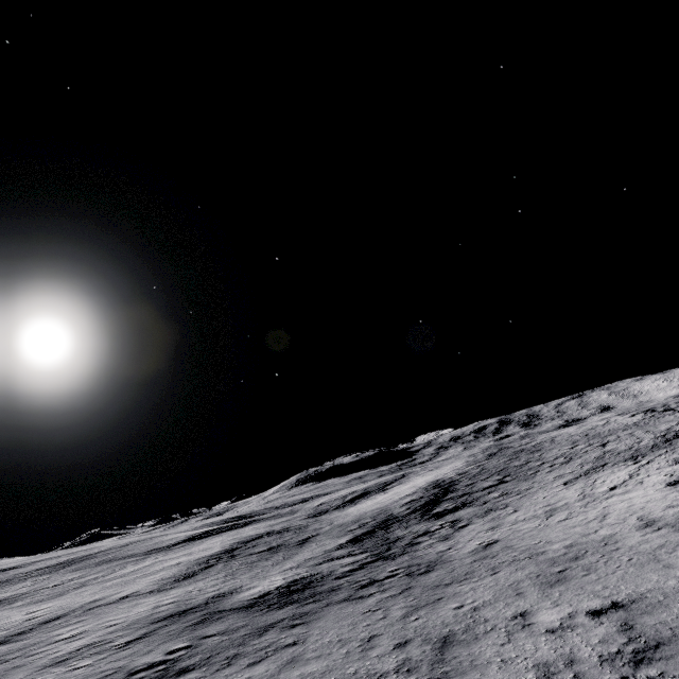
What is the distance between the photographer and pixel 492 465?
36312 mm

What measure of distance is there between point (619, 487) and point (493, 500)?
7.53 meters

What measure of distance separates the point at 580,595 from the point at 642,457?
20.2 meters

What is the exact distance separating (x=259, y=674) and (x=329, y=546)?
50.0 ft

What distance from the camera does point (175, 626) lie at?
13734 millimetres

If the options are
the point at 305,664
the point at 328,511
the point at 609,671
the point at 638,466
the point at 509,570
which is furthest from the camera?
the point at 328,511

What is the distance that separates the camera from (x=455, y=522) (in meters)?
21.2

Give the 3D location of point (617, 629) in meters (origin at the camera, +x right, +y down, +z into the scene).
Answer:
(6.07, 6.33, 7.40)

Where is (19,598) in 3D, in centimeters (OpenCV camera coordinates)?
(-2972, 2410, 3155)

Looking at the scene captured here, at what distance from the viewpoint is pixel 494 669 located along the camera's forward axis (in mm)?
7086

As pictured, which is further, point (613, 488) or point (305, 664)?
point (613, 488)

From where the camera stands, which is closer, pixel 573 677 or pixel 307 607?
pixel 573 677

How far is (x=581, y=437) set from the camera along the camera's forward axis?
37375mm

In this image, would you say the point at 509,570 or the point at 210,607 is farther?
the point at 210,607

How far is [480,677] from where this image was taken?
274 inches

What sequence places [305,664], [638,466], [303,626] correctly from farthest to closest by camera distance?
[638,466] > [303,626] > [305,664]

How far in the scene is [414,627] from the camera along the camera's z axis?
9594mm

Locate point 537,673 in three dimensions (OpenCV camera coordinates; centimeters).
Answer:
(390, 657, 668)

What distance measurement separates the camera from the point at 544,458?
3177cm

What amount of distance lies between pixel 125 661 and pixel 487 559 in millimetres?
13471

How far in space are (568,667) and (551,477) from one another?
72.8ft

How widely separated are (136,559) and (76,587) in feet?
34.1

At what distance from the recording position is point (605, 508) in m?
16.3
